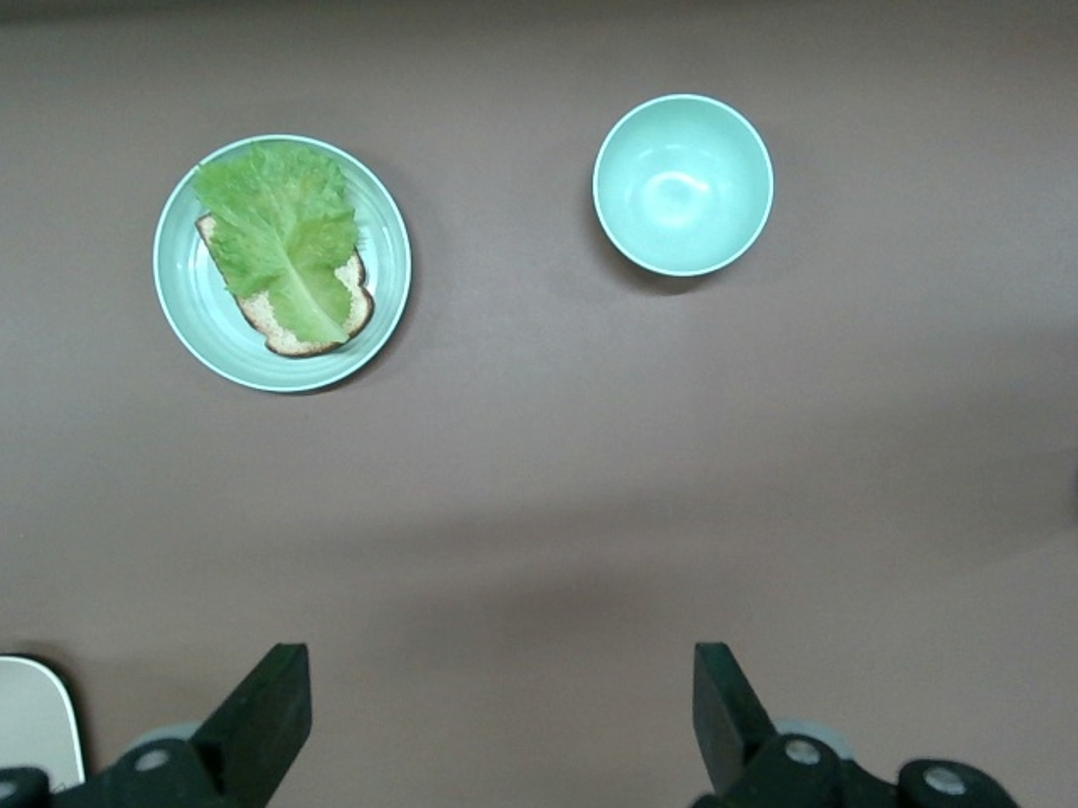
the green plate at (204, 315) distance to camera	51.8 cm.
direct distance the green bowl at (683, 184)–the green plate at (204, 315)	39.7 cm.
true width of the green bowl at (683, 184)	13.4 cm.
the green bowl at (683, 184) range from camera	52.3 cm.
